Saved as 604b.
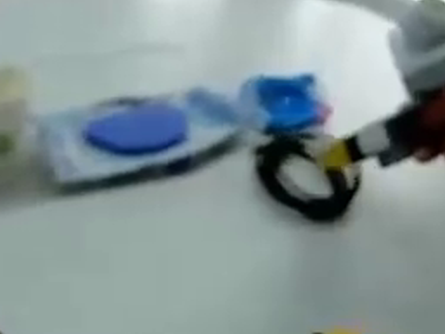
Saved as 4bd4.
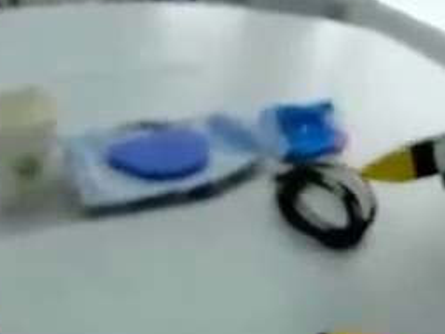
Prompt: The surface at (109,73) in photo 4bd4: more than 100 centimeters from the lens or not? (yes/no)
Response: No.

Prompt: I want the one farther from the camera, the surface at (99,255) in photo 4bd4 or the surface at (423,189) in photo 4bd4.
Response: The surface at (423,189) in photo 4bd4.

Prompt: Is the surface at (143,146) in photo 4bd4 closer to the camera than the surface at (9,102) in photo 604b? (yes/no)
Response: No.

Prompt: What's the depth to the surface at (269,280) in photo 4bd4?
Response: 27.2 centimeters.

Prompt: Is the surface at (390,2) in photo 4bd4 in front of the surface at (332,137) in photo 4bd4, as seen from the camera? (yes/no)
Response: No.

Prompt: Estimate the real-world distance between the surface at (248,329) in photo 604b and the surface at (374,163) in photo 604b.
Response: 29.0 centimeters.

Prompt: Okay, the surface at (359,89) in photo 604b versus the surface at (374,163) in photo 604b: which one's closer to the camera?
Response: The surface at (374,163) in photo 604b.

